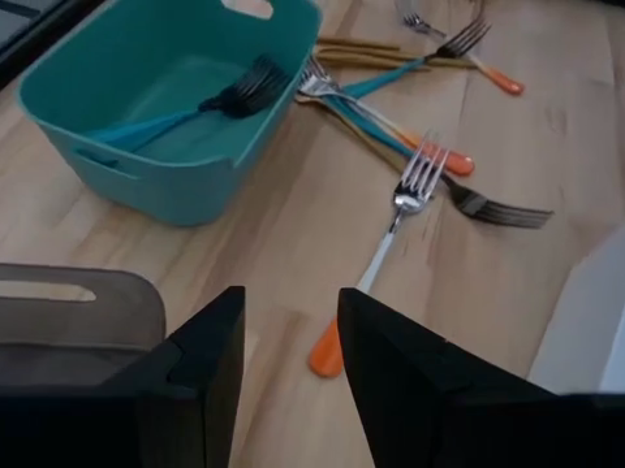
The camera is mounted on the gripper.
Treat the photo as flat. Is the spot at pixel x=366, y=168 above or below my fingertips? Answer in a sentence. The spot at pixel x=366, y=168 appears above the fingertips in the photo.
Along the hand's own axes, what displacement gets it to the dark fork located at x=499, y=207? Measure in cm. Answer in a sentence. Using the gripper's own axes, the move from the fingertips to the dark fork located at x=499, y=207 is 16.8 cm right, 3.0 cm down and 20.8 cm forward.
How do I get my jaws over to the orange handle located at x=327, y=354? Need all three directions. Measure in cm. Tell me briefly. Roughly 3.0 cm right, 9.7 cm down and 11.8 cm forward.
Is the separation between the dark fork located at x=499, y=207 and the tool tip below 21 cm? no
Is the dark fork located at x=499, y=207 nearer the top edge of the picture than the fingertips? Yes.
